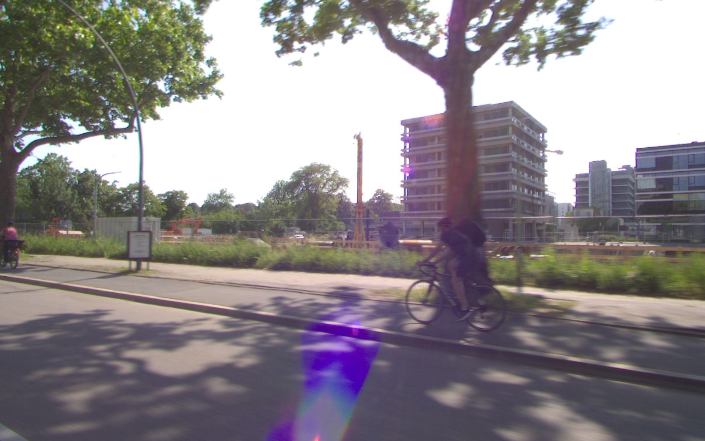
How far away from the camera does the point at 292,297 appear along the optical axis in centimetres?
964

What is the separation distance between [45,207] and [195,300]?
70.7 meters

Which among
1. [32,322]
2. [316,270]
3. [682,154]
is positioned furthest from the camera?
[682,154]

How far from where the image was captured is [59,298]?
10.7 metres

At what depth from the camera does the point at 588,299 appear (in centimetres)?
888

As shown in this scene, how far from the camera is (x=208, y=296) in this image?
10.1 m

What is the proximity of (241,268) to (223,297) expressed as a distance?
277 inches

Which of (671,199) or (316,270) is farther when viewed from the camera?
(671,199)

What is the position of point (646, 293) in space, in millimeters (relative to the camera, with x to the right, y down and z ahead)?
(6565, 1565, 9195)

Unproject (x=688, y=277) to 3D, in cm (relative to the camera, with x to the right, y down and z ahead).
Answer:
(784, 127, 955)

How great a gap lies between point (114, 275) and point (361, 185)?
2092 inches

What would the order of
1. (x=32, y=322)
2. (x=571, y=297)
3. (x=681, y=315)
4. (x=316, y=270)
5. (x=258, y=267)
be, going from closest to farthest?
1. (x=681, y=315)
2. (x=32, y=322)
3. (x=571, y=297)
4. (x=316, y=270)
5. (x=258, y=267)

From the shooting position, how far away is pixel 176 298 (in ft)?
32.4

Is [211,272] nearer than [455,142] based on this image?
No

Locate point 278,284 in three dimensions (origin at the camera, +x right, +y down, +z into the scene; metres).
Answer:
(-1.93, 1.62, 11.46)

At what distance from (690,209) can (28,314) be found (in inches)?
3570

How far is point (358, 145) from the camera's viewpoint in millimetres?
66610

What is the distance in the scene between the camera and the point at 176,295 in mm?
10223

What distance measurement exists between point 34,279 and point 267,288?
811 centimetres

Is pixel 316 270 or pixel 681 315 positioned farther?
pixel 316 270

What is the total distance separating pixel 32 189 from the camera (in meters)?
75.1

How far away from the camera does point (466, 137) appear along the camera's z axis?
838cm

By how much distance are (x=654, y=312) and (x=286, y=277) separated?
943cm
